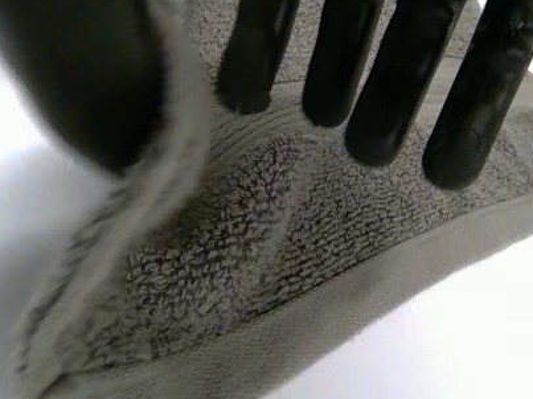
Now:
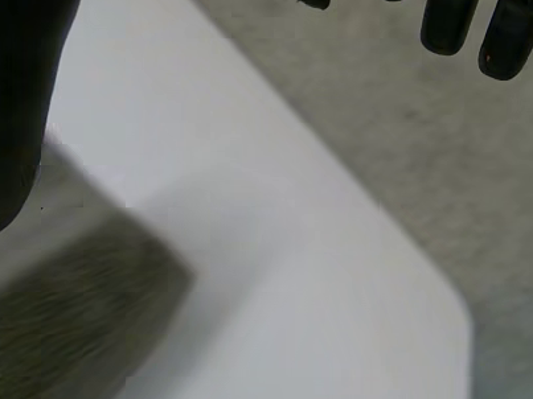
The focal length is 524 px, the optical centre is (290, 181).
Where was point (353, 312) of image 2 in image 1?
out of view
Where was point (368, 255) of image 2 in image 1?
out of view
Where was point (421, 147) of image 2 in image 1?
out of view
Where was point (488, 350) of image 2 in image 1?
out of view
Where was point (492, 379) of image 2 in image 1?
out of view
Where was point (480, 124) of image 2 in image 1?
out of view
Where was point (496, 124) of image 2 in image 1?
out of view
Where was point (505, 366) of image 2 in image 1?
out of view
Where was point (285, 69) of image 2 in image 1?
out of view
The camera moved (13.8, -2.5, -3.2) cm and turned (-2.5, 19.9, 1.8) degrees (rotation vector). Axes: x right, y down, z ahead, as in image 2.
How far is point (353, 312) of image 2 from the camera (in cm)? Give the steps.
Same point in image 1: out of view, so can't triangulate
Depth by eye: about 45.5 cm
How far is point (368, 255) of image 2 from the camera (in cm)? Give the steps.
Same point in image 1: out of view, so can't triangulate
Depth by eye: about 54.5 cm
